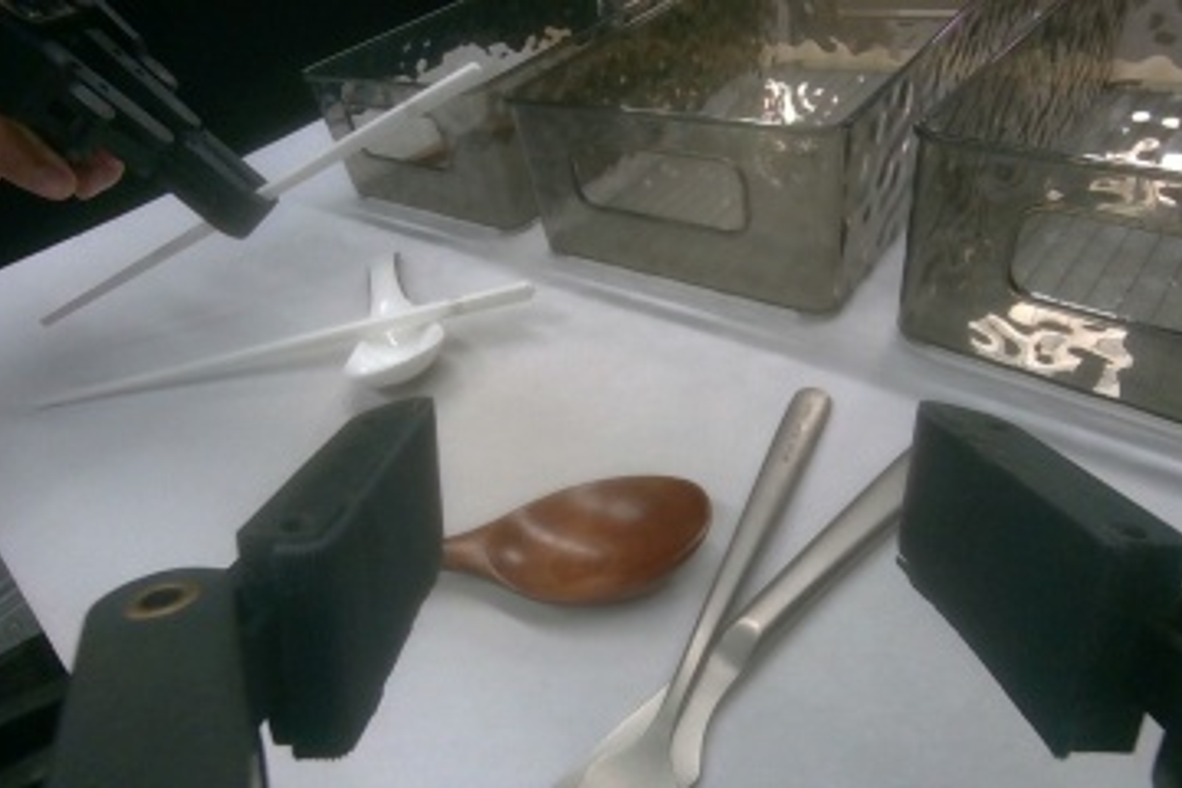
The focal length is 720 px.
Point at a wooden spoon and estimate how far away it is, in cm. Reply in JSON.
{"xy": [586, 549], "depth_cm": 19.6}
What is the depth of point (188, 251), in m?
0.432
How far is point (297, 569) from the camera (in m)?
0.063
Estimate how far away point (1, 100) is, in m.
0.250
